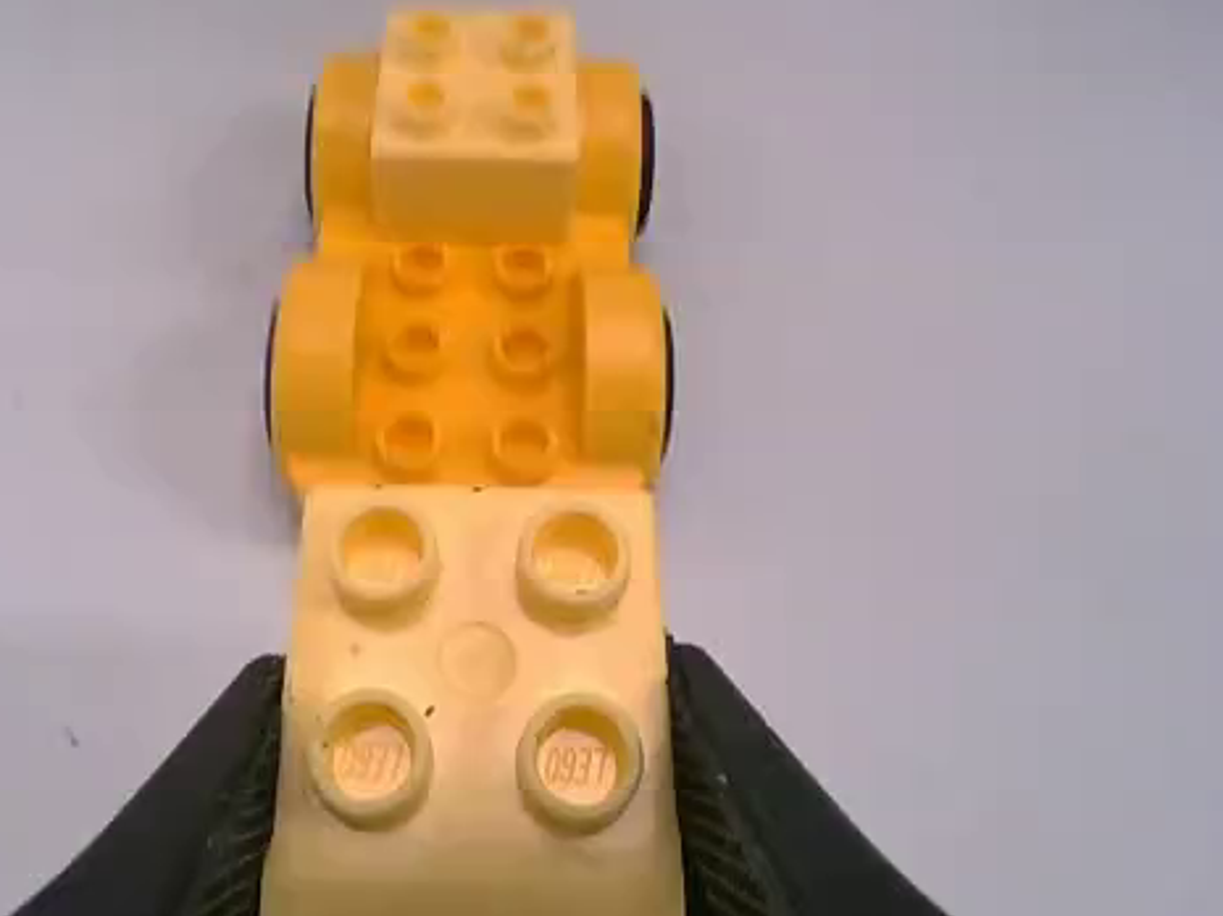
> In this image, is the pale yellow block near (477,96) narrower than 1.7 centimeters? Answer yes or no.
no
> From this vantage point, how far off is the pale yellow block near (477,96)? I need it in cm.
approximately 16.2 centimeters
